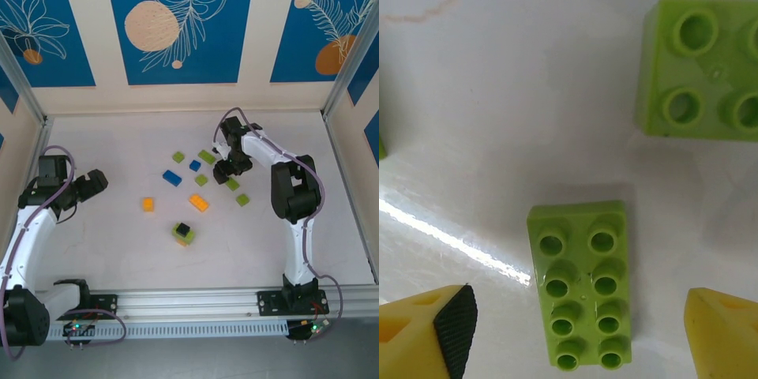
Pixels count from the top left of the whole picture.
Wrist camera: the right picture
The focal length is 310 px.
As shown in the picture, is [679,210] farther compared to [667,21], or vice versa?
[679,210]

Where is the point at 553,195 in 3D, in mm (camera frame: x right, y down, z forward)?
(-5, 2, 106)

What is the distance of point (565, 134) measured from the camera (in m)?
0.099

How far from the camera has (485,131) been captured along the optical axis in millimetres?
100

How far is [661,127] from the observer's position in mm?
78

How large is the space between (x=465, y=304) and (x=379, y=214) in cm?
5.2

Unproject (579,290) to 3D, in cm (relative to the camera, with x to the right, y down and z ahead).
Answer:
(0.4, 3.5, 10.8)

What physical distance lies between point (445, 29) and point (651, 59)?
0.060 m

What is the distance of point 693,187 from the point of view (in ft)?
0.333

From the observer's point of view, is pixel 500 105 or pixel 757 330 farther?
pixel 500 105

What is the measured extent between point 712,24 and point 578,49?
0.122ft

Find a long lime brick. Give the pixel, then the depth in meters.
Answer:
(581, 284), 0.107 meters

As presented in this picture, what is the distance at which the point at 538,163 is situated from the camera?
0.102 metres

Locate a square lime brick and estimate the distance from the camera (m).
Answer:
(716,71), 0.073 m

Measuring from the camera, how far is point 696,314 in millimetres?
86

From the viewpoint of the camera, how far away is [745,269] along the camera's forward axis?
11.0 cm

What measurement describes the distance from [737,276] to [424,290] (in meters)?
0.119

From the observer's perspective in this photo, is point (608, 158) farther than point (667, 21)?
Yes

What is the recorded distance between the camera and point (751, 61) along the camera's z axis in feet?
0.234
